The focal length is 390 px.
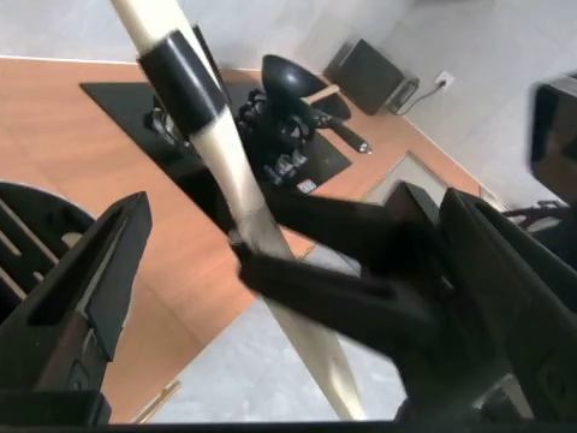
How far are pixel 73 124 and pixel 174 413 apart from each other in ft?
3.436

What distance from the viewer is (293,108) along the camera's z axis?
978 mm

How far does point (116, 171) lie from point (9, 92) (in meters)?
0.192

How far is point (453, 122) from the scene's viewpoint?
1931mm

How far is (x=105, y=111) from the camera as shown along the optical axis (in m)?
0.665

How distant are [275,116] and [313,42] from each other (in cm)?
59.5

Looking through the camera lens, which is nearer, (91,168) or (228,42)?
(91,168)

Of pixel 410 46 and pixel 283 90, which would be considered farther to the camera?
pixel 410 46

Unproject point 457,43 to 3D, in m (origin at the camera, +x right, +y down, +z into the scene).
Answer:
(0.772, -0.789, 1.813)

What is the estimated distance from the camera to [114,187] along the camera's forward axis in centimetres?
55.7

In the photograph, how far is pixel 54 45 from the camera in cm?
67.4

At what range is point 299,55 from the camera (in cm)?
145.7

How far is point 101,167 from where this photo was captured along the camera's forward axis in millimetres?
568

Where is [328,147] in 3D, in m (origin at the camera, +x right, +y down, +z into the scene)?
(0.124, -0.212, 1.213)

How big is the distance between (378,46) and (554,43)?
73.5 cm

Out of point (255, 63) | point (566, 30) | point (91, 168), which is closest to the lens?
point (91, 168)

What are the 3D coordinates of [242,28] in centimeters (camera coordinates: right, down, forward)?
(-13.1, -53.2, 109.9)

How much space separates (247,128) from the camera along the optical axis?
0.983m

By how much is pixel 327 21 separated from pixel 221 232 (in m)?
1.096

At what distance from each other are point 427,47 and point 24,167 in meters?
1.855

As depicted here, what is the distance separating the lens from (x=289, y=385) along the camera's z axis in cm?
171.2

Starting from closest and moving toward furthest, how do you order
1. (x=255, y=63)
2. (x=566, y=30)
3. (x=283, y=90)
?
1. (x=283, y=90)
2. (x=255, y=63)
3. (x=566, y=30)

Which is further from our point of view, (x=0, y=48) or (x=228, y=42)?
(x=228, y=42)
